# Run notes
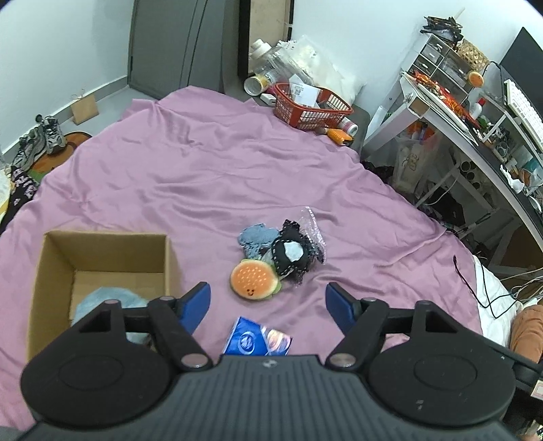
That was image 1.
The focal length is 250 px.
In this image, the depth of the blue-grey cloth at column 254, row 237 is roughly 0.36 m.
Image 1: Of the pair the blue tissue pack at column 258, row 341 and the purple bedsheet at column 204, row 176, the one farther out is the purple bedsheet.
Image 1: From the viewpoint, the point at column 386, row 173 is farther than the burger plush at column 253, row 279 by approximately 0.64 m.
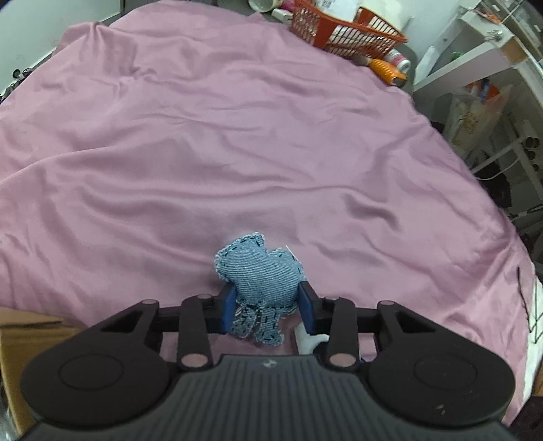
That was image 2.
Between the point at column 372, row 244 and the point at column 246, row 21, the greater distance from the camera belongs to the point at column 246, row 21.
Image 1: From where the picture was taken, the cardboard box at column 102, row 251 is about 0.24 m away.
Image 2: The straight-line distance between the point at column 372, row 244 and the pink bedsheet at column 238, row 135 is 0.15 m.
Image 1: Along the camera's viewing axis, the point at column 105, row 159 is 0.37 m out.
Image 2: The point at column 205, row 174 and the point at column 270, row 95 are 0.12 m apart.
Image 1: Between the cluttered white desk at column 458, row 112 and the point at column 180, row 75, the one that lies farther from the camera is the point at column 180, row 75.
